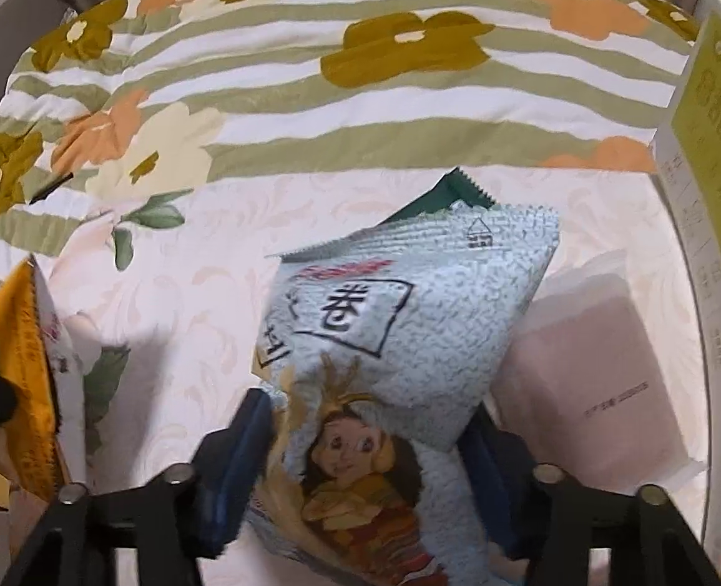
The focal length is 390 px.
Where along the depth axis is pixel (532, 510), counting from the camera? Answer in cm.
6.7 cm
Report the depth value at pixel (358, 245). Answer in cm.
10.9 cm
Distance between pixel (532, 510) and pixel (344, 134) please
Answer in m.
0.504 m
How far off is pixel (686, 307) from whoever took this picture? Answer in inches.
5.8 in
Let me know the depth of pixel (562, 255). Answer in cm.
17.0 cm
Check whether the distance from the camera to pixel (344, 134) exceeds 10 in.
yes
